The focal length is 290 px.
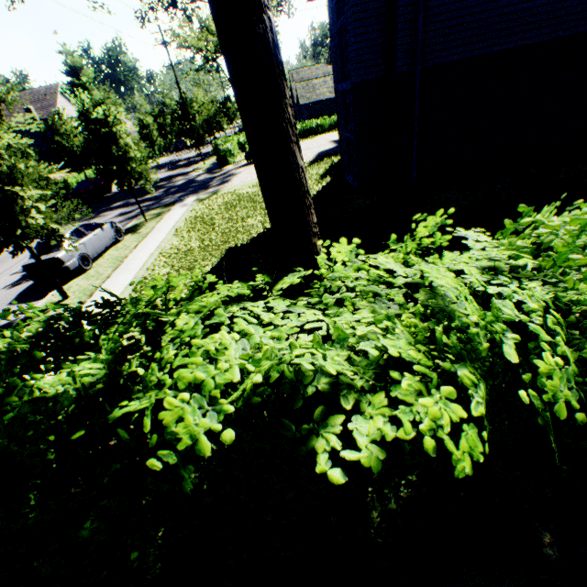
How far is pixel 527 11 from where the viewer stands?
8430 millimetres

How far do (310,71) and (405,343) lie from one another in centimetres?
5627

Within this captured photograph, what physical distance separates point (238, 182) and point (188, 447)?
831 inches

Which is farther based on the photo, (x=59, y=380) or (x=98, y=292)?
(x=98, y=292)

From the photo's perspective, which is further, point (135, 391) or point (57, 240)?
point (57, 240)

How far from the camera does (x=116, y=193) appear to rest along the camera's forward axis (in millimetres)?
27688

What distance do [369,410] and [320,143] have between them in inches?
1022

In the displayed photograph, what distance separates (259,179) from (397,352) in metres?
2.06

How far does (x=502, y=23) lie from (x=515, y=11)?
400 mm

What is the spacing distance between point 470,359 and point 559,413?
517 millimetres

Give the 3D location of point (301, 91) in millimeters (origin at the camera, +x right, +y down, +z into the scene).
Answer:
(976, -25323, 36750)

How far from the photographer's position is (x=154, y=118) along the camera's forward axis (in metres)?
48.5

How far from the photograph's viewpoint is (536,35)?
873 cm

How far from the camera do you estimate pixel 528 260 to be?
249 cm

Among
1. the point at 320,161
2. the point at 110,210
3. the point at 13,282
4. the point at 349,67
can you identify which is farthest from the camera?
the point at 110,210

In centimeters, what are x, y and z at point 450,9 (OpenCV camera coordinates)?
(445, -802, 830)

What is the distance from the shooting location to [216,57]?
40594 mm

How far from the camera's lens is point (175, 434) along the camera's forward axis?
1.62 m

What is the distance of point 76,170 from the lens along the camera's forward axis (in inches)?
1125

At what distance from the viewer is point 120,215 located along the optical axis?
19.8 meters

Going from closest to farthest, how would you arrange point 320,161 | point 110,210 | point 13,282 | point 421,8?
point 421,8 < point 13,282 < point 320,161 < point 110,210

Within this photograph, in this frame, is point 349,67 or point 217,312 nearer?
point 217,312

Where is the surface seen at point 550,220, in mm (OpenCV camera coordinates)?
(3017, -855, 3441)
